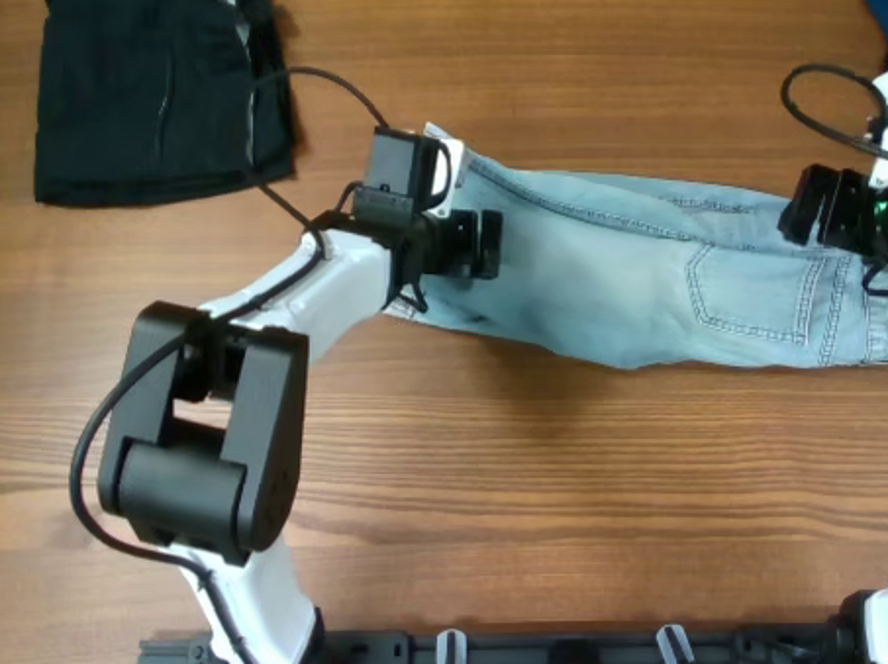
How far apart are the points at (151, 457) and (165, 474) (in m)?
0.01
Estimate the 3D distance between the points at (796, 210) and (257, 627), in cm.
52.9
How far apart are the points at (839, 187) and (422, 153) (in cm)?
34.6
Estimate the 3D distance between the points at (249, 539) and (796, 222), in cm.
51.0
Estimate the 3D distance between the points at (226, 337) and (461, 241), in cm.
37.0
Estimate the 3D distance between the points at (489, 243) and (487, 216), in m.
0.03
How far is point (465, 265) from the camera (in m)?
0.85
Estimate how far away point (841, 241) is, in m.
0.74
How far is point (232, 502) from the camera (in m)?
0.48
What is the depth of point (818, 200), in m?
0.76
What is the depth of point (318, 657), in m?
0.69
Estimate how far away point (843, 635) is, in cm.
70.3
